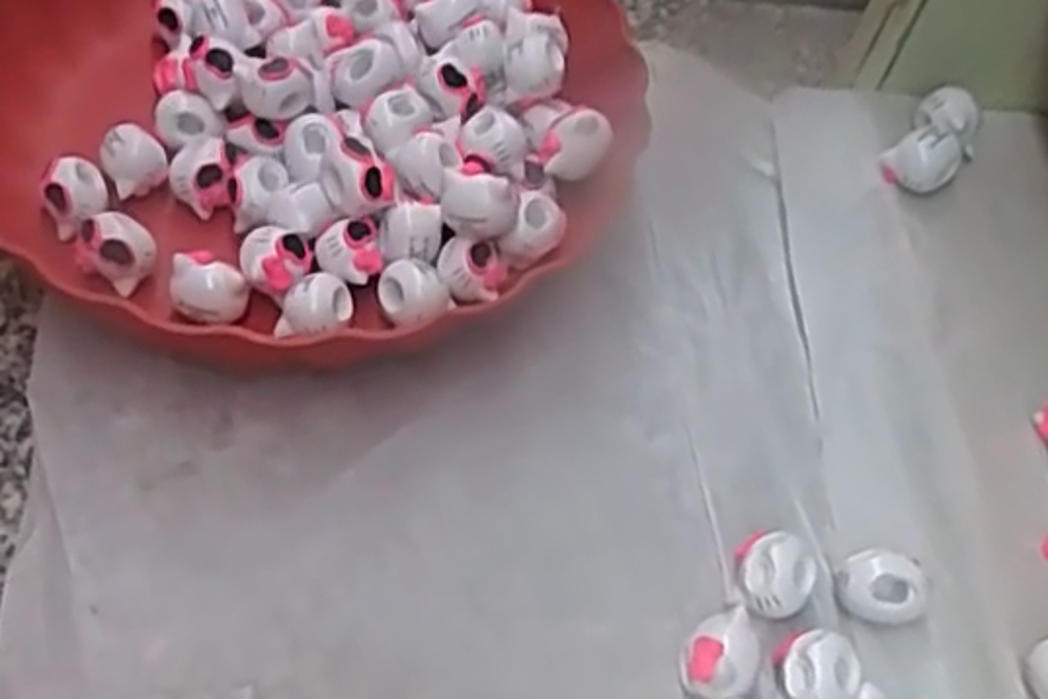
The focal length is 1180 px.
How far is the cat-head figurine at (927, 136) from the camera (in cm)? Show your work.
Edges: (969, 93), (901, 191)
True size ≈ 4.4 cm
Apparent size = √((969 − 901)² + (191 − 93)²) = 119 px
Distance from the camera = focal length × true size / apparent size = 1180 × 4.4 / 119 = 43.6 cm
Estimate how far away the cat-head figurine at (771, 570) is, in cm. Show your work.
Edges: (777, 530), (777, 622)
True size ≈ 2.7 cm
Apparent size = 622 − 530 = 92 px
Distance from the camera = focal length × true size / apparent size = 1180 × 2.7 / 92 = 34.6 cm
